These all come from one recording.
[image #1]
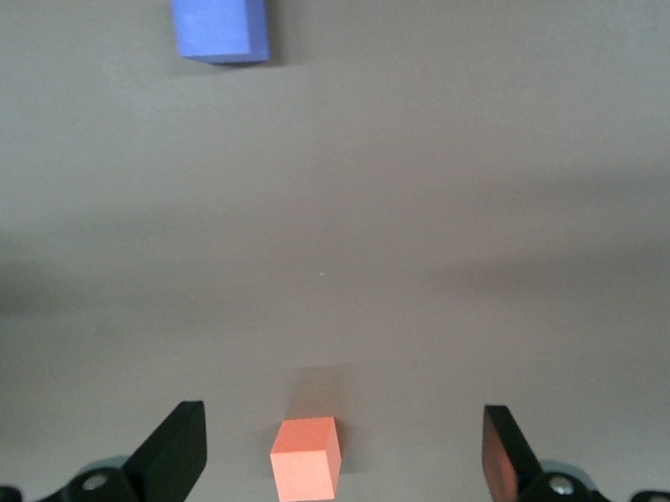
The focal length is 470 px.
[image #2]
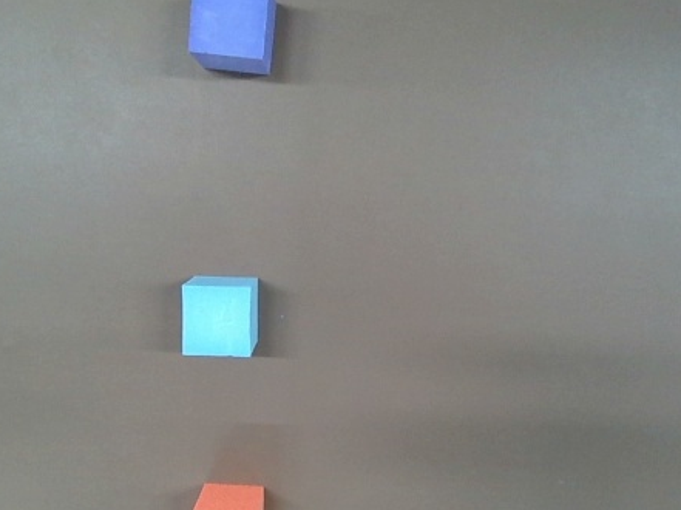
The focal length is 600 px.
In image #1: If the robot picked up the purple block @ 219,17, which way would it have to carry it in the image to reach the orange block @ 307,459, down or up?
Down.
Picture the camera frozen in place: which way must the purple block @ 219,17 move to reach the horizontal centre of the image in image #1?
Right.
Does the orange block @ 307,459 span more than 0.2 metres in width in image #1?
No.
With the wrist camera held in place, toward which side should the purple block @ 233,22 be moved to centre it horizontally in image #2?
Right.
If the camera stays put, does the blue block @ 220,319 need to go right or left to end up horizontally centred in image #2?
Right.
